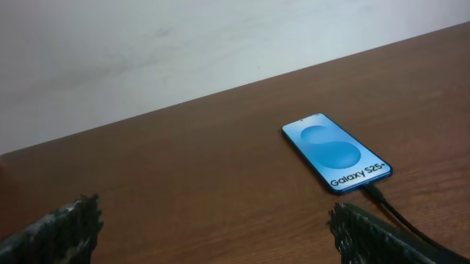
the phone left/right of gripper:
Right.
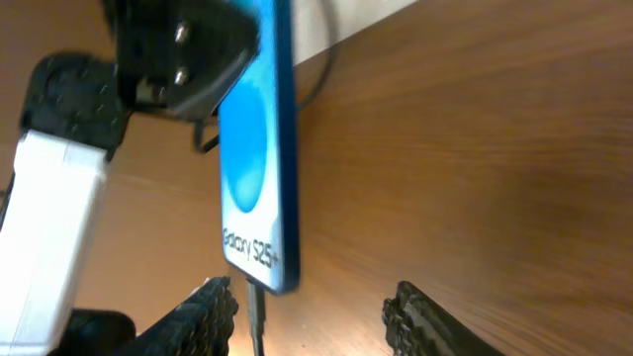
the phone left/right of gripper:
Left.
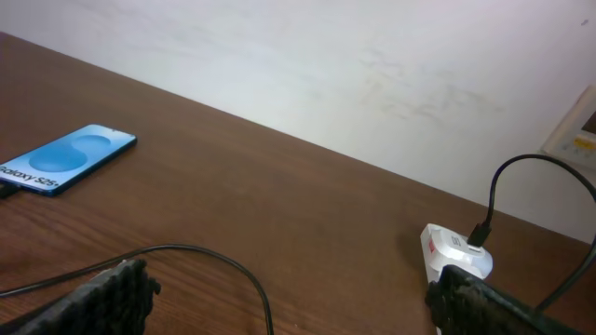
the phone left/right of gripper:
Left.
